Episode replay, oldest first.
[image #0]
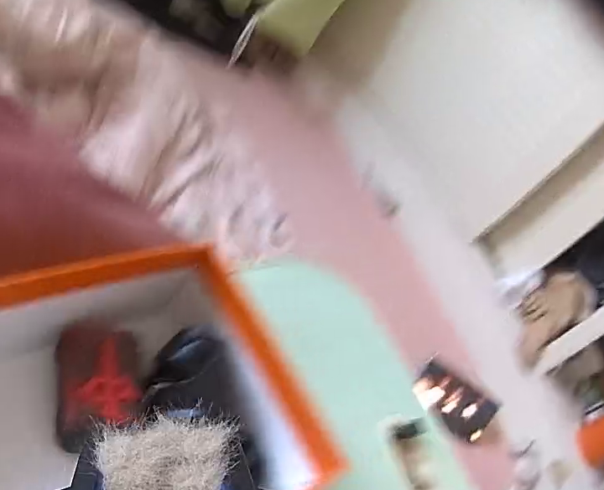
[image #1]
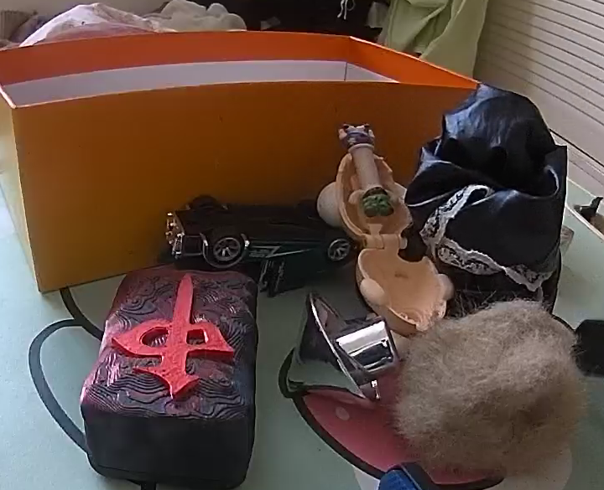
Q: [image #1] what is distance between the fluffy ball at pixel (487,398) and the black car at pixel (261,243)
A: approximately 8.8cm
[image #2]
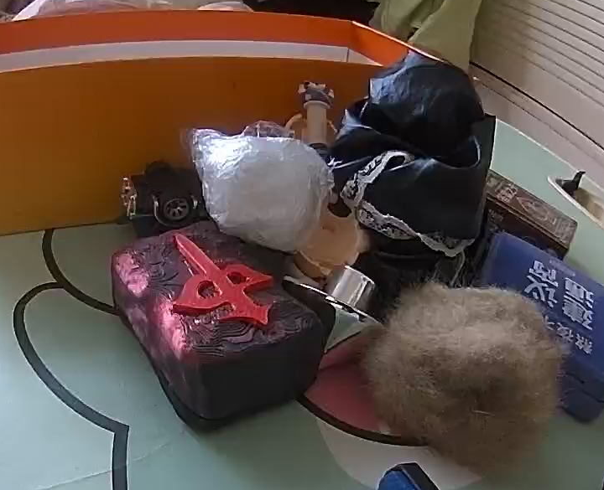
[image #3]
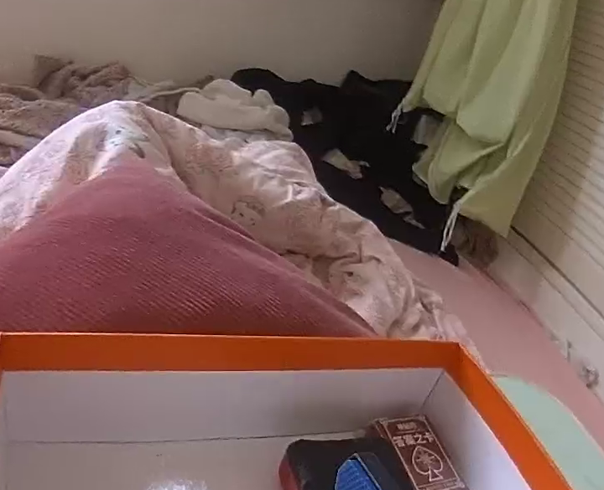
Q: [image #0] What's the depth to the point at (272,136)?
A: approximately 94.7cm
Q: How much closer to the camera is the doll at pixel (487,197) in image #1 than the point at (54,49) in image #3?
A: 96.6cm
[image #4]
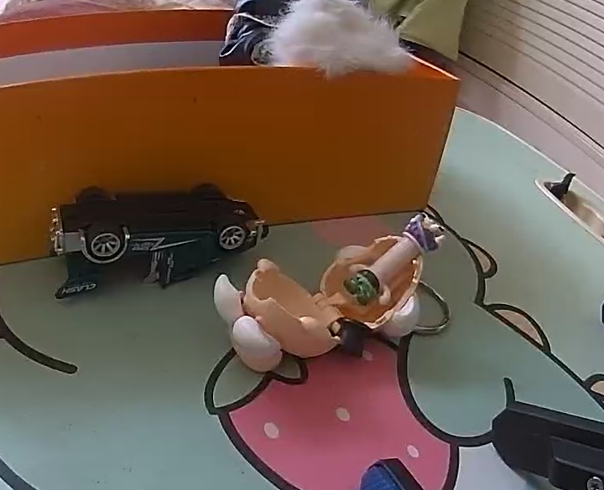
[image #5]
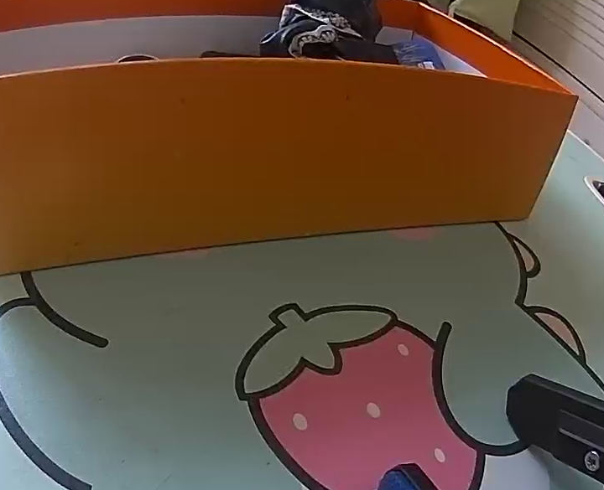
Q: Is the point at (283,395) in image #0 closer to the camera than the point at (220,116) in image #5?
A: no
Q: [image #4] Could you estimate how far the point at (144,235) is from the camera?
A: approximately 15.0cm
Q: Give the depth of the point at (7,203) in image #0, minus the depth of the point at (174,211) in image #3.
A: -10.8cm
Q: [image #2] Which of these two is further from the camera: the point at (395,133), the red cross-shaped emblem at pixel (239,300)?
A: the point at (395,133)
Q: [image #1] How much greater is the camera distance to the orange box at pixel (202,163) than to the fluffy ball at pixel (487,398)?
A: approximately 6.4cm
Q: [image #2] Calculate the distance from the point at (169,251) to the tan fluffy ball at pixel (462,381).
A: approximately 8.5cm
